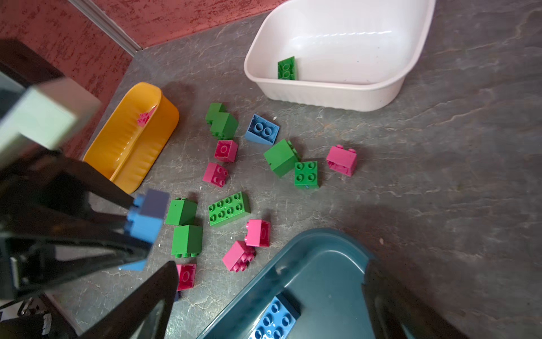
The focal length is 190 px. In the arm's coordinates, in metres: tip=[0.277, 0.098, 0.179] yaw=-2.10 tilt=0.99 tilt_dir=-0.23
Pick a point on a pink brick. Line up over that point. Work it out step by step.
Pink brick: pixel (240, 254)
Spot straight below the gripper: (321, 267)
Gap right in the image: about -0.097 m
Gap up in the image: about 0.014 m
Image right, in the arm's axes = (cos(yaw), sin(yaw)) = (cos(-2.10), sin(-2.10)) = (-0.505, -0.863)
Image up, in the arm's axes = (-sin(yaw), cos(yaw)) = (0.863, -0.505)
Move = gap right * image right + gap up * image up = -0.097 * (-0.505, -0.863) + 0.014 * (0.863, -0.505) = (0.061, 0.077) m
Target = tip + move = (0.277, 0.098) + (0.061, 0.077) = (0.338, 0.175) m
Length of the move = sqrt(0.061^2 + 0.077^2) = 0.098 m
Lined up before moving (within 0.02 m)? 0.098 >= 0.02, so no
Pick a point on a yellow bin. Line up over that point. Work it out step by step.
Yellow bin: pixel (134, 154)
Spot straight below the gripper: (321, 267)
Gap right in the image: about -0.340 m
Gap up in the image: about 0.194 m
Image right, in the arm's axes = (cos(yaw), sin(yaw)) = (cos(-2.10), sin(-2.10)) = (-0.505, -0.863)
Image up, in the arm's axes = (-sin(yaw), cos(yaw)) = (0.863, -0.505)
Move = gap right * image right + gap up * image up = -0.340 * (-0.505, -0.863) + 0.194 * (0.863, -0.505) = (0.339, 0.195) m
Target = tip + move = (0.277, 0.098) + (0.339, 0.195) = (0.616, 0.293) m
Length of the move = sqrt(0.339^2 + 0.195^2) = 0.391 m
Lined up before moving (within 0.02 m)? 0.391 >= 0.02, so no
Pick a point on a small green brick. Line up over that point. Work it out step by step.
Small green brick: pixel (228, 210)
Spot straight below the gripper: (321, 267)
Gap right in the image: about -0.126 m
Gap up in the image: about 0.073 m
Image right, in the arm's axes = (cos(yaw), sin(yaw)) = (cos(-2.10), sin(-2.10)) = (-0.505, -0.863)
Image up, in the arm's axes = (-sin(yaw), cos(yaw)) = (0.863, -0.505)
Move = gap right * image right + gap up * image up = -0.126 * (-0.505, -0.863) + 0.073 * (0.863, -0.505) = (0.127, 0.072) m
Target = tip + move = (0.277, 0.098) + (0.127, 0.072) = (0.404, 0.170) m
Length of the move = sqrt(0.127^2 + 0.072^2) = 0.146 m
Lined up before moving (within 0.02 m)? 0.146 >= 0.02, so no
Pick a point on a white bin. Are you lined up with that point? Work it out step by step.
White bin: pixel (354, 43)
Spot straight below the gripper: (321, 267)
Gap right in the image: about 0.099 m
Gap up in the image: about 0.316 m
Image right, in the arm's axes = (cos(yaw), sin(yaw)) = (cos(-2.10), sin(-2.10)) = (-0.505, -0.863)
Image up, in the arm's axes = (-sin(yaw), cos(yaw)) = (0.863, -0.505)
Move = gap right * image right + gap up * image up = 0.099 * (-0.505, -0.863) + 0.316 * (0.863, -0.505) = (0.223, -0.245) m
Target = tip + move = (0.277, 0.098) + (0.223, -0.245) = (0.500, -0.147) m
Length of the move = sqrt(0.223^2 + (-0.245)^2) = 0.331 m
Lined up (within 0.02 m)? 0.331 >= 0.02, so no
